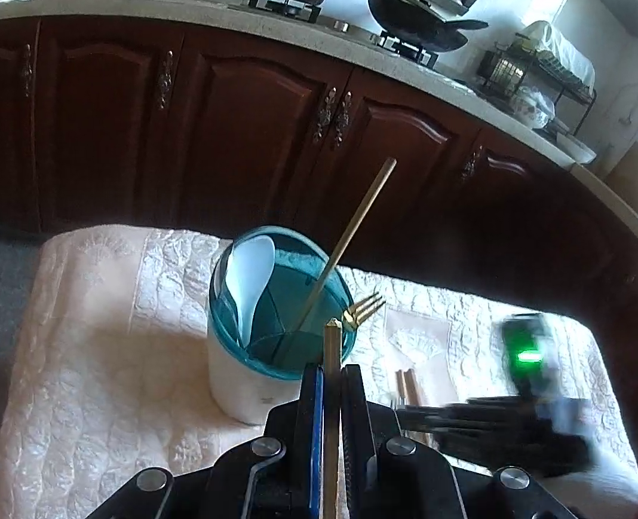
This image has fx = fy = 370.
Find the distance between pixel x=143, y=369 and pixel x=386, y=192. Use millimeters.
~835mm
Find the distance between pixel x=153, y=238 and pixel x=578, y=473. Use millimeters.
~434mm
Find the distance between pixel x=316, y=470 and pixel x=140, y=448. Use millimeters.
~254mm
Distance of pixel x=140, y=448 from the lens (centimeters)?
It's about 24.9cm away.
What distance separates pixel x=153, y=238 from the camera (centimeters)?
Roughly 37.2cm.
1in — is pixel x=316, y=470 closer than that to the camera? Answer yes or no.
no
